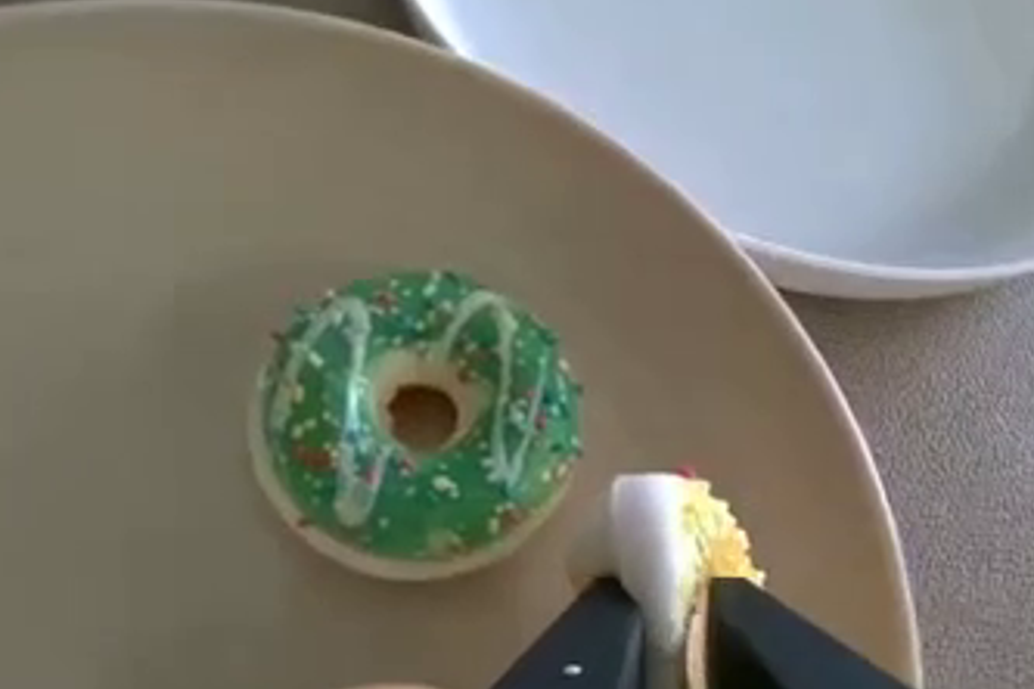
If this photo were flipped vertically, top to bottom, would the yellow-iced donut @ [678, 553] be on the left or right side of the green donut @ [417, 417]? Right.
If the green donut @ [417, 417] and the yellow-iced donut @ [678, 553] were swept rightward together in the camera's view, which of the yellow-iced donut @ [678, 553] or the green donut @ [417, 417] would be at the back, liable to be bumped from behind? The green donut.
